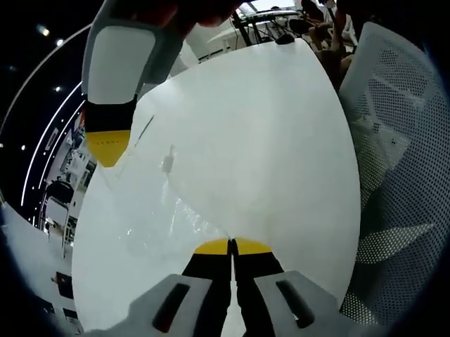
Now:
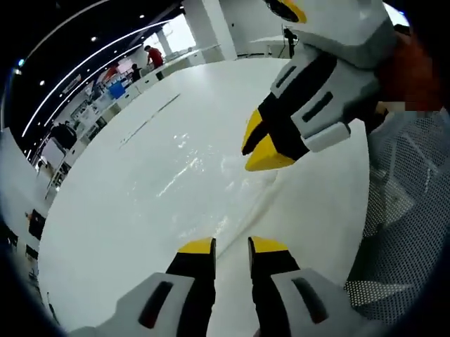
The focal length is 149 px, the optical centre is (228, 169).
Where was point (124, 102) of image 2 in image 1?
hidden
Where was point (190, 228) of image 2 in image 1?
[198, 235]
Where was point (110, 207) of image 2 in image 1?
[124, 240]
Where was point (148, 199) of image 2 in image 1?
[154, 222]
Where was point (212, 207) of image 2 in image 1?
[211, 210]
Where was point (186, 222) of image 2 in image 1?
[193, 231]
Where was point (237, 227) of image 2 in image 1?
[238, 221]
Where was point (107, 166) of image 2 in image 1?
[110, 204]
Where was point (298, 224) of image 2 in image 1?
[292, 201]
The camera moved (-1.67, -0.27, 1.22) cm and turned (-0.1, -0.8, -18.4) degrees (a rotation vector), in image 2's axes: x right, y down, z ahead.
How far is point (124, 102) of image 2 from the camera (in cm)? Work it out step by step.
Match in image 1: hidden, so can't triangulate
Depth ≈ 173.6 cm
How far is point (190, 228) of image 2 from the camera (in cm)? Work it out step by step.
Match in image 1: (198, 235)
Lens distortion: too large to triangulate
Depth ≈ 17.2 cm
